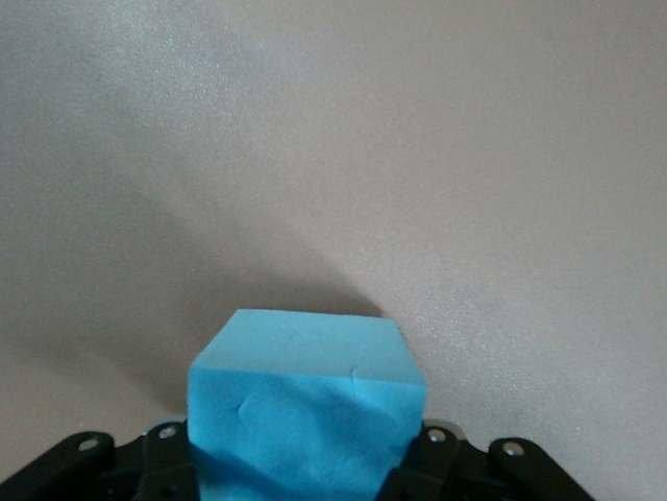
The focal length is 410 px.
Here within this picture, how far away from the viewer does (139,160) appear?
153 millimetres

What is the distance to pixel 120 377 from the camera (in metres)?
0.161

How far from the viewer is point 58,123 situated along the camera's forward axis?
0.149 meters

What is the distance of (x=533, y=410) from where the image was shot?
7.00 inches

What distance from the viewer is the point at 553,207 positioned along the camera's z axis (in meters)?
0.169

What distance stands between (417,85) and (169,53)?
95 mm

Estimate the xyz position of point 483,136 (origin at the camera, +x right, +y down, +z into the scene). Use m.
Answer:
(0.059, -0.048, 0.163)

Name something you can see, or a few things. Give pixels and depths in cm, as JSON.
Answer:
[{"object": "light blue block", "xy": [306, 402], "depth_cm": 10.3}]

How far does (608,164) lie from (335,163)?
4.54 inches

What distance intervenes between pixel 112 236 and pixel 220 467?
98 mm

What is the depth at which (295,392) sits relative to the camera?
10.3 cm

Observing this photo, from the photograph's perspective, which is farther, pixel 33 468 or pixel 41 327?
pixel 41 327

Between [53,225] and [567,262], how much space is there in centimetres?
20.8

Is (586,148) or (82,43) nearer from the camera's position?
(82,43)

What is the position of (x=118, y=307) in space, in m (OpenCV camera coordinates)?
(-0.086, 0.021, 0.158)

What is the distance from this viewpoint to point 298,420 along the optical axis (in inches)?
4.09

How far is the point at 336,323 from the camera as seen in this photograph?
0.478 ft

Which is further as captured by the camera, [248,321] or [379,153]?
[379,153]
